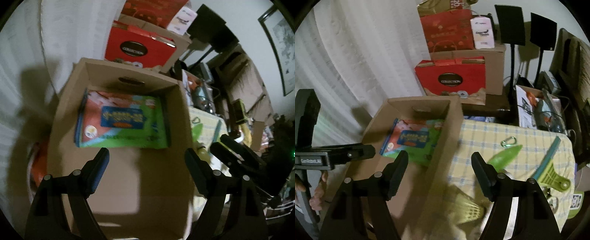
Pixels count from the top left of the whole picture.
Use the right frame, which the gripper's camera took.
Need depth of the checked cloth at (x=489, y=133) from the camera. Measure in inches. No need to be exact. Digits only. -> 11
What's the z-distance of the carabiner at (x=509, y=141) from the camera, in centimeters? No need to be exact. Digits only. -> 24
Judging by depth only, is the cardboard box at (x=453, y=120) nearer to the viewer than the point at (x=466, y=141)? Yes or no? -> yes
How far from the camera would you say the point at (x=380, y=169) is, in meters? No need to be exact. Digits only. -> 0.28
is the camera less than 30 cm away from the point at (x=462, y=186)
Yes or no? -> yes
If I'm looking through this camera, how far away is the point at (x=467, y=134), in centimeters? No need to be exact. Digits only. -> 29
